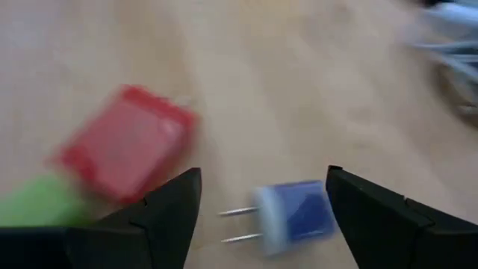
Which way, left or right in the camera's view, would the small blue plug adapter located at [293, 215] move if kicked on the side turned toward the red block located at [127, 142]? Right.
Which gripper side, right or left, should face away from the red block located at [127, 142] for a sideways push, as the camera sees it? Right.
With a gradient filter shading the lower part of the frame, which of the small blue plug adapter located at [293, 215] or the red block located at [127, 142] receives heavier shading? The small blue plug adapter.
